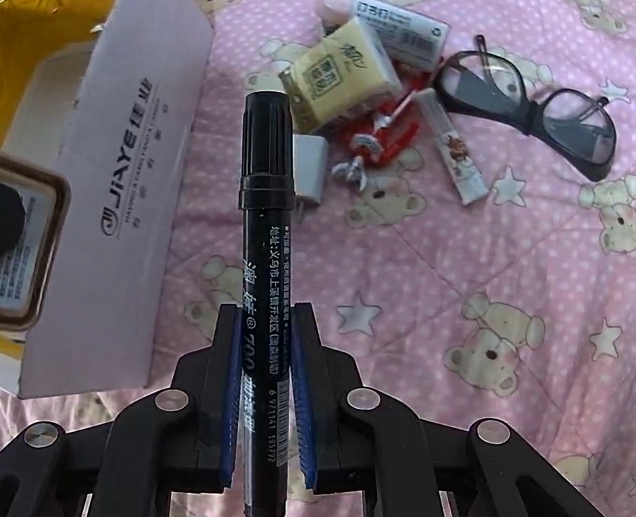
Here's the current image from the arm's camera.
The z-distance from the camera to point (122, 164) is 23.6cm.
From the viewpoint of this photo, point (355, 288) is 27.1cm away.
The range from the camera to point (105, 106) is 21.1cm.
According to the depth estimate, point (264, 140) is 11.5cm from the camera.
